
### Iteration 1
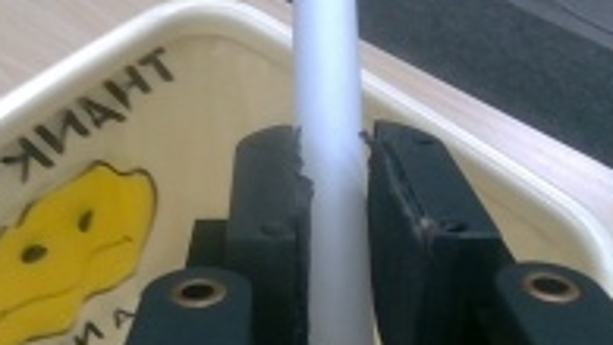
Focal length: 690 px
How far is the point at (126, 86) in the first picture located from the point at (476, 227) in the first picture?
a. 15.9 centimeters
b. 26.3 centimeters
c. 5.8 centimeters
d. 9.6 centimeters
a.
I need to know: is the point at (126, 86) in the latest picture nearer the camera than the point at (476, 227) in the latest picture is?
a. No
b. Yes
a.

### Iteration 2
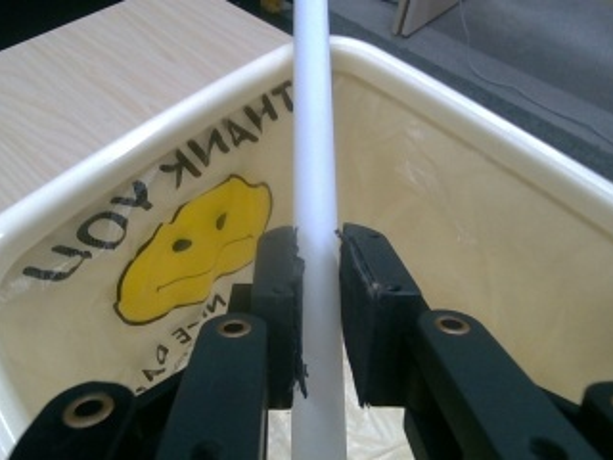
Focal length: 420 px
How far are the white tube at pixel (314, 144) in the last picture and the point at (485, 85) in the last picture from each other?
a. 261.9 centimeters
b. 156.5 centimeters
b.
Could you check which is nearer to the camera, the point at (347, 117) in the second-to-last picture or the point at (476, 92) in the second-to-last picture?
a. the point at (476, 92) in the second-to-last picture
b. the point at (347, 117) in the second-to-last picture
b.

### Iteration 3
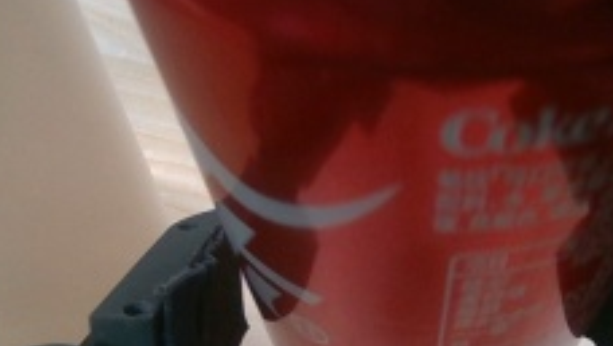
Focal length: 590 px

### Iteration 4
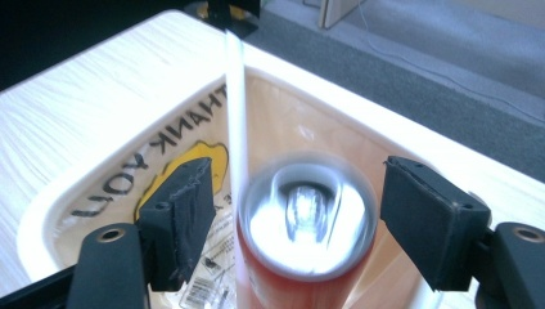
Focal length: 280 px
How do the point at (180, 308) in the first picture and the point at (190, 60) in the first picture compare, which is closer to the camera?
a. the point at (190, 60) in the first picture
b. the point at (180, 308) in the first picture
b.

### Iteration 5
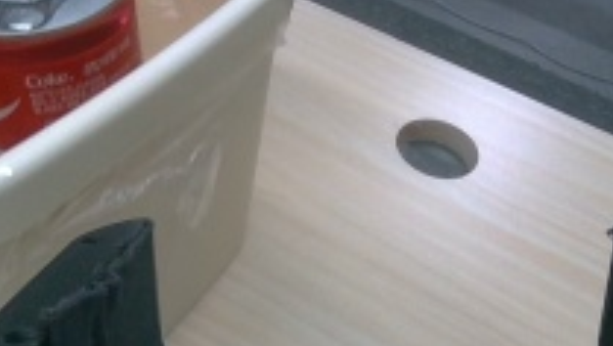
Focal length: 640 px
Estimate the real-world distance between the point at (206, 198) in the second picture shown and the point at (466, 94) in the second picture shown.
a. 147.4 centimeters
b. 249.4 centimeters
a.
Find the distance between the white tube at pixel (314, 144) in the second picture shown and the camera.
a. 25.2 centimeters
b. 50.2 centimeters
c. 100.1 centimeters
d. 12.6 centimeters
d.
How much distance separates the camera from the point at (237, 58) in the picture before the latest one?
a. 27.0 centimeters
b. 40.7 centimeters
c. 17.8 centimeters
c.
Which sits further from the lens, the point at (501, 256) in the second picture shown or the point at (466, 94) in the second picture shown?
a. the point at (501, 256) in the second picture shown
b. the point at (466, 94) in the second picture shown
b.
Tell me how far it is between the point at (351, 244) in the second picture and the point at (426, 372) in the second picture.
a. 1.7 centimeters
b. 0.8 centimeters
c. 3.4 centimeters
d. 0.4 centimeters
c.
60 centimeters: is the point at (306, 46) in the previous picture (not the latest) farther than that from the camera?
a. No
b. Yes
b.
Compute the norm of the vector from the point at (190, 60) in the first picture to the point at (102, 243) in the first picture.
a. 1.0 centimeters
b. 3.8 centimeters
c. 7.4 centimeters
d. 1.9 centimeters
c.
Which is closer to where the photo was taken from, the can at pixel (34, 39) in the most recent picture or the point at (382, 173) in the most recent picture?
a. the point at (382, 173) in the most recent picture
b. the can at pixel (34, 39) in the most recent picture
b.
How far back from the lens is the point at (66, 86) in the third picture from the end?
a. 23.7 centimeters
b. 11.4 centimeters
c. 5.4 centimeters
b.
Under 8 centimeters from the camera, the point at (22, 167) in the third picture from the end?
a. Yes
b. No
b.
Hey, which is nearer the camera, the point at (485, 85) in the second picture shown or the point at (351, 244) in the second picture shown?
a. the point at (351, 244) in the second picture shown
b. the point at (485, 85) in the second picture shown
a.
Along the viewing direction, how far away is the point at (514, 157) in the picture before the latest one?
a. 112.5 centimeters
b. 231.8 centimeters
a.
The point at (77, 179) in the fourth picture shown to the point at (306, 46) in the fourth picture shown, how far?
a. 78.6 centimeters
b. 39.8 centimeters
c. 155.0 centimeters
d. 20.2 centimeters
c.
